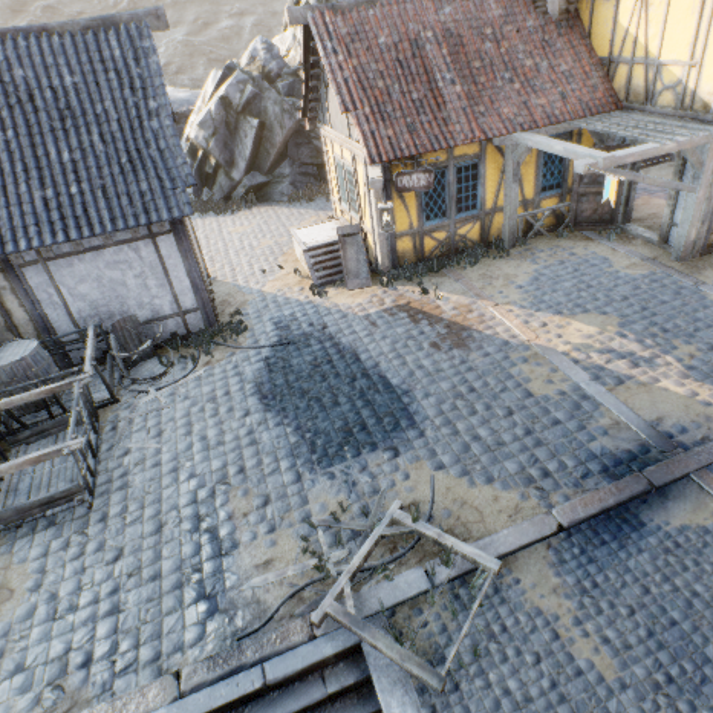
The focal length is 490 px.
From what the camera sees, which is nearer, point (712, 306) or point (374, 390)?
point (374, 390)

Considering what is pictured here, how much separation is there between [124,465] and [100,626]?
8.53ft

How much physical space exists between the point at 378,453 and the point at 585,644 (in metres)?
3.46

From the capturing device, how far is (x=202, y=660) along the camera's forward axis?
551 centimetres

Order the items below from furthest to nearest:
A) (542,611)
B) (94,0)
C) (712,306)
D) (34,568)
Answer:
(94,0), (712,306), (34,568), (542,611)

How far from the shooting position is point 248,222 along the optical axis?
1668 centimetres

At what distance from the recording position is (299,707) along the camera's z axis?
5242mm

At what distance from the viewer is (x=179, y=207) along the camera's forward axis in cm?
869

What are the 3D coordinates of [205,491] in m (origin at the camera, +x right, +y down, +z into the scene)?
(-2.21, 1.97, 7.44)

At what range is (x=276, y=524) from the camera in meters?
6.83

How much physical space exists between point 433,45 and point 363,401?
829cm

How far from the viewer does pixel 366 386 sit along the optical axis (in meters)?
8.88

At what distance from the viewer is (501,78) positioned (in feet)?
36.1

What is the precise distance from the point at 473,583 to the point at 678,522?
8.88 feet

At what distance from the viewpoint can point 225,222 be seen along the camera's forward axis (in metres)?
17.0

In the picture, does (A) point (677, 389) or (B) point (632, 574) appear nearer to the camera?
(B) point (632, 574)

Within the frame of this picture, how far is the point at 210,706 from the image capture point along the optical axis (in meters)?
5.19

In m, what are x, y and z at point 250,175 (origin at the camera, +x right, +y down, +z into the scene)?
(-3.99, -6.90, 18.18)

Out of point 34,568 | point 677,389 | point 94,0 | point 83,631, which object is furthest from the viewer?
point 94,0

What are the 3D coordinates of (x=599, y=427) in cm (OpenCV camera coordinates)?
(367, 105, 739)

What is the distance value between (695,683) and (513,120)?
410 inches

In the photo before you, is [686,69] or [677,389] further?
[686,69]

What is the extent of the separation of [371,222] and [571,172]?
550 centimetres
